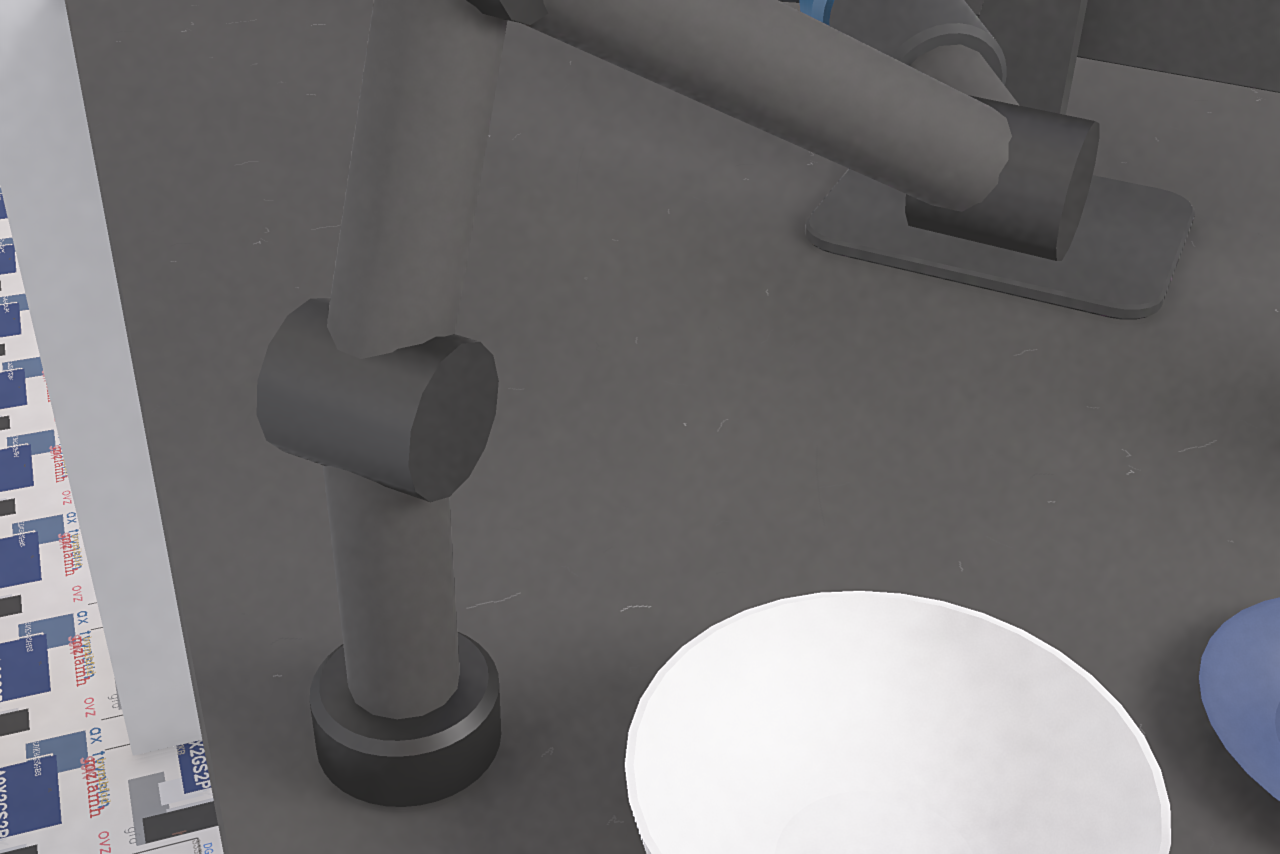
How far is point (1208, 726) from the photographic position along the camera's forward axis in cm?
63.5

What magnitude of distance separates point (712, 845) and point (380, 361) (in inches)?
8.44

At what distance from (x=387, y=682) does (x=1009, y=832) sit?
9.30 inches

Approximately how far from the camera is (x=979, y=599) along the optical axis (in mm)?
696

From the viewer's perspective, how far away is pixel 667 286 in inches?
36.27

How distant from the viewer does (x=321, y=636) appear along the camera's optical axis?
2.187ft

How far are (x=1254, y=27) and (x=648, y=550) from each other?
0.460 m

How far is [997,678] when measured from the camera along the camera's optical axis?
0.601 metres

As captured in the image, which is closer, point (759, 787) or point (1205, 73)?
point (759, 787)

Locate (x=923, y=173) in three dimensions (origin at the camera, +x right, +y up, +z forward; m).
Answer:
(0.104, 0.093, 0.571)

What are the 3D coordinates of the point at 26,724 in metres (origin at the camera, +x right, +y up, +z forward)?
(-0.737, -0.357, 1.871)

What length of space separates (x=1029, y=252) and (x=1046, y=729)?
18.1 cm

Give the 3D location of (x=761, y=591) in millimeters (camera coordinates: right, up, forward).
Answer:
(54, -74, 697)

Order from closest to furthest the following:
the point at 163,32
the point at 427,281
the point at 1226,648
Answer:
1. the point at 427,281
2. the point at 1226,648
3. the point at 163,32

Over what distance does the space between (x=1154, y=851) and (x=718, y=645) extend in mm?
171

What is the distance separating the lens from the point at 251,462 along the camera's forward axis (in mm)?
768

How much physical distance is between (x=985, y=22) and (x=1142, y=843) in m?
0.528

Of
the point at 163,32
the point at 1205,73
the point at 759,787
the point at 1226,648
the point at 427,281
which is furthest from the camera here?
the point at 163,32

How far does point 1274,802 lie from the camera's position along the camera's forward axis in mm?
602

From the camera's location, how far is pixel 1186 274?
0.948m

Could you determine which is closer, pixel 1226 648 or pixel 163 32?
pixel 1226 648

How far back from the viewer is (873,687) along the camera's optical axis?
0.615 m
